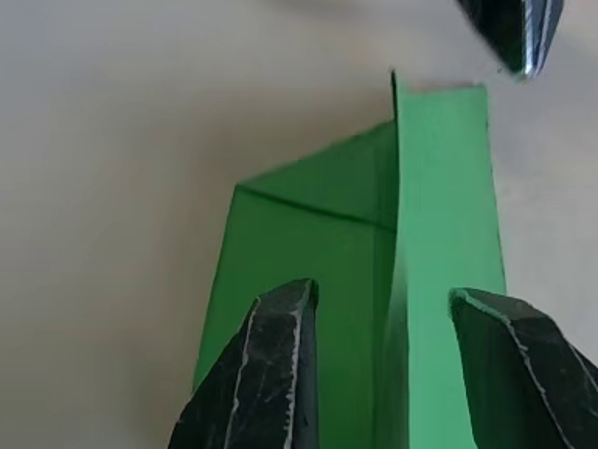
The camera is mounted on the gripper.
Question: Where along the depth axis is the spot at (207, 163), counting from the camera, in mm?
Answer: Roughly 144 mm from the viewpoint.

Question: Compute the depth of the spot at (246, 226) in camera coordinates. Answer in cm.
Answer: It's 14.1 cm away.

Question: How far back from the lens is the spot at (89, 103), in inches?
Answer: Estimated at 5.6 in.

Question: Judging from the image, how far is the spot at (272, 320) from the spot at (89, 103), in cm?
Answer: They're about 8.8 cm apart.

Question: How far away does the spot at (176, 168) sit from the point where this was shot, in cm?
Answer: I'd say 14.0 cm.

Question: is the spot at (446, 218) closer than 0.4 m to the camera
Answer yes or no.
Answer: Yes.

